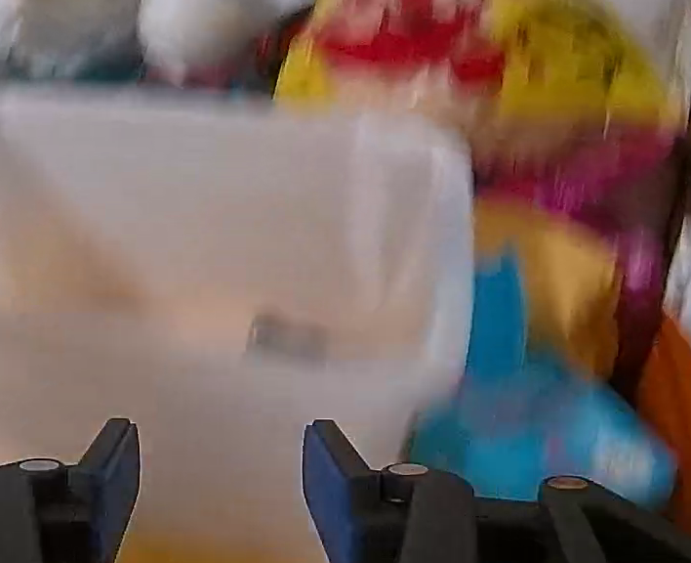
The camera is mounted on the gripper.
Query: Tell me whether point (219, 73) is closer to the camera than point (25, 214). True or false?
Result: false
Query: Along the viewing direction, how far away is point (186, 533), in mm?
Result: 299
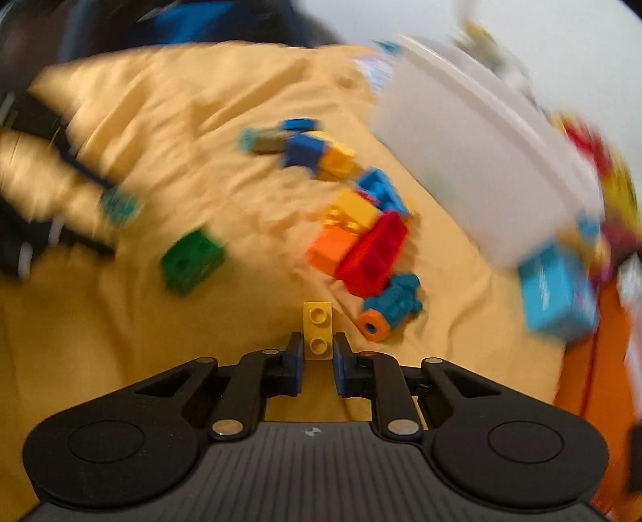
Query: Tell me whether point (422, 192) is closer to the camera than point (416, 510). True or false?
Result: false
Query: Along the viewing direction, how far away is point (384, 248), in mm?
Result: 209
